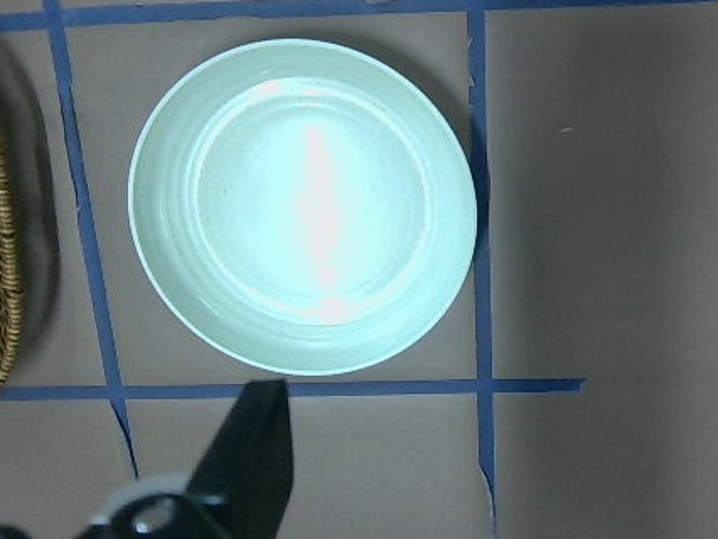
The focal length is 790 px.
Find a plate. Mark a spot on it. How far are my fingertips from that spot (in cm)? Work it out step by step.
Where the fingertips would meet: at (525, 399), depth ≈ 15.9 cm
Plate: at (304, 209), depth ≈ 46.7 cm
Forward = object depth - fingertip depth = 46.7 - 15.9 = 30.8 cm
Right of the fingertips ≈ -10.9 cm
Down from the fingertips ≈ -3.7 cm
Distance = √(forward² + right² + down²) = √(30.8² + (-10.9)² + (-3.7)²) = 32.9 cm
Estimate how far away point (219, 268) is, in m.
0.476
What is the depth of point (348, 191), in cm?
46.3
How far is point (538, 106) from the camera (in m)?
0.451
